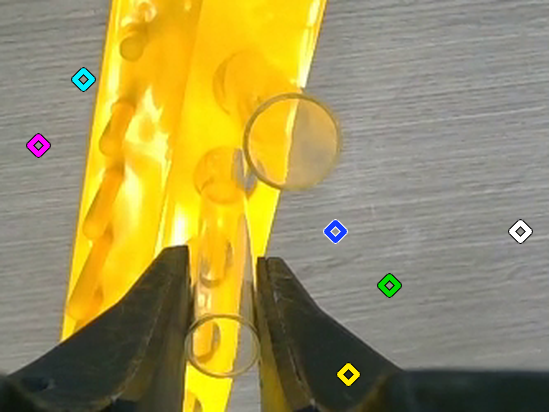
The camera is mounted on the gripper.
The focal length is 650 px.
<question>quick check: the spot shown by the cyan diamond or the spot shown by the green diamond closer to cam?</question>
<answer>the spot shown by the cyan diamond</answer>
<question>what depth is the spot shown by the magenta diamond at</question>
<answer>29.6 cm</answer>
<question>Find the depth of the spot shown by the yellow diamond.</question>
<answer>8.1 cm</answer>
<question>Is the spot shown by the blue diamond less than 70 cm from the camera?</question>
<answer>yep</answer>
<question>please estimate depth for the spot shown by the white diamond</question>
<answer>34.1 cm</answer>
